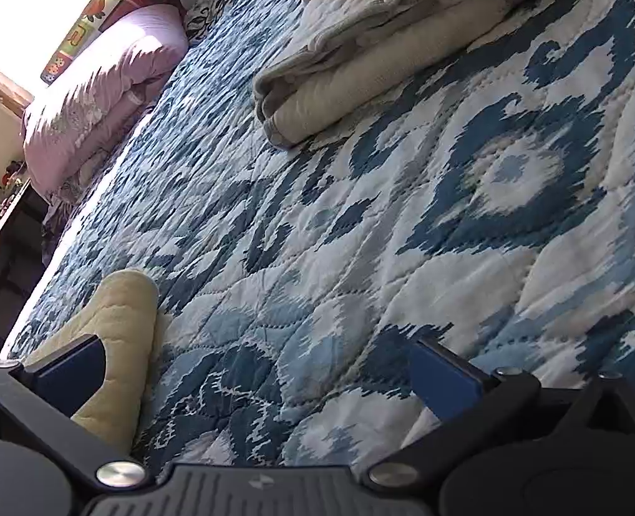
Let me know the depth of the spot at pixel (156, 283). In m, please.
0.363 m.
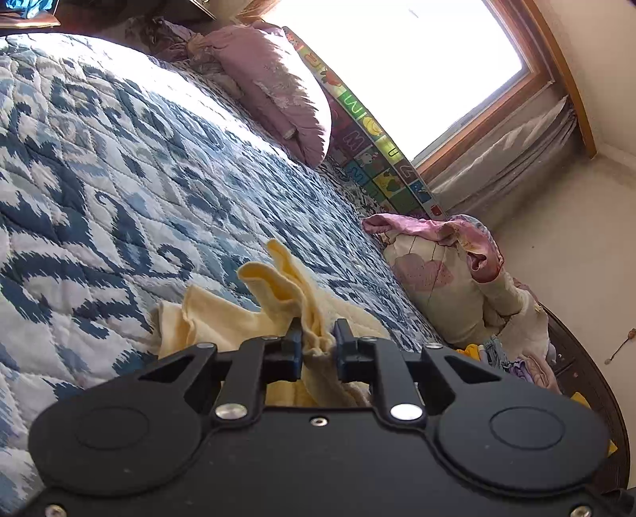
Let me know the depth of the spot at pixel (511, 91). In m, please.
1.546 m.
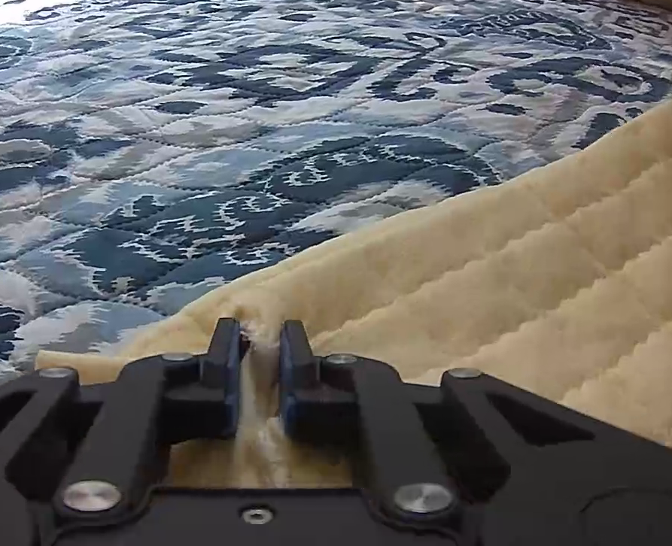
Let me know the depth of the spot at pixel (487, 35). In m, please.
0.508 m.
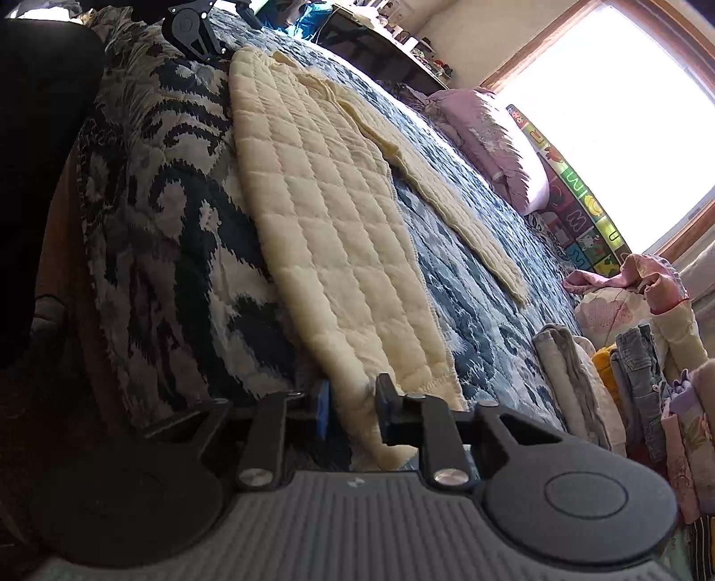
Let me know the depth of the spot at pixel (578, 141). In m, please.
1.477 m.
